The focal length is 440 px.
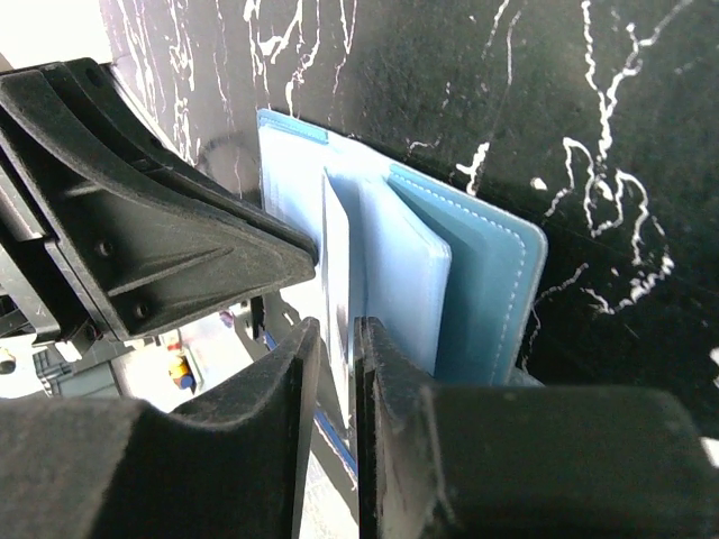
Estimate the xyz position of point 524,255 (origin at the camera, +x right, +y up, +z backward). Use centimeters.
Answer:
(3.7, 0.4, -9.9)

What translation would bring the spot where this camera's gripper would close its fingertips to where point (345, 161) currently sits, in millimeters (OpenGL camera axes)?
(3, 56, -4)

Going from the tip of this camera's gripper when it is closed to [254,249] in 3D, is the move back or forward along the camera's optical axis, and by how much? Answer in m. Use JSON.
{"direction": "forward", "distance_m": 0.028}

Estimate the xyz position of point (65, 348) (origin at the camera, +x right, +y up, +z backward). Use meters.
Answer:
(-0.109, -0.028, -0.162)

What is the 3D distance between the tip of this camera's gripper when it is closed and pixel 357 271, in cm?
2.2

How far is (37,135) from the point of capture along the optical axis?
0.447ft

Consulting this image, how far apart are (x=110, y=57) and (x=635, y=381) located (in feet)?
1.917

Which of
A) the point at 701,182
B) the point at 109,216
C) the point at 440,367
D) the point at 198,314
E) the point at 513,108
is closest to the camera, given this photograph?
the point at 701,182

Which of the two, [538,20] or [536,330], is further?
[536,330]

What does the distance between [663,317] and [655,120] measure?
38 millimetres

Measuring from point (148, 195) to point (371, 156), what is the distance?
0.081 metres

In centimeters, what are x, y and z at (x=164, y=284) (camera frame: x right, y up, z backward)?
(-8.2, -0.5, -18.5)

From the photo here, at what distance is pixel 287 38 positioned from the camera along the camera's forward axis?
171 millimetres

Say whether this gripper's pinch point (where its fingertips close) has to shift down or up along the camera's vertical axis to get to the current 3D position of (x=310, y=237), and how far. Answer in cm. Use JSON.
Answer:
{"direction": "up", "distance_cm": 3.2}

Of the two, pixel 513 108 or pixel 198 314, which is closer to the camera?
pixel 513 108

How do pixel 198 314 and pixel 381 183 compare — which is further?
pixel 198 314

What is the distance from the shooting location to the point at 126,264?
17.5cm

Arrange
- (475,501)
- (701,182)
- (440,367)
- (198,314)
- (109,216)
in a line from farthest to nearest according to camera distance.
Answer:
(198,314) → (109,216) → (440,367) → (701,182) → (475,501)

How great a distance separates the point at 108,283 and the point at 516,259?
0.149 m

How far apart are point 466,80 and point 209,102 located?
0.205 meters

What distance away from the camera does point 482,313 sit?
0.115 meters

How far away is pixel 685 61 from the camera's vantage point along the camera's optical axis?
7.2cm

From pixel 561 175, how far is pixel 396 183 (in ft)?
0.165

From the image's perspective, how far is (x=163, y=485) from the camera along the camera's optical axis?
42 mm

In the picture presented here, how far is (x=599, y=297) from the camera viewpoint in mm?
98

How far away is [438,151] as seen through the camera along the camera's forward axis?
0.124m

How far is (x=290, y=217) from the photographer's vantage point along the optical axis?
0.655 ft
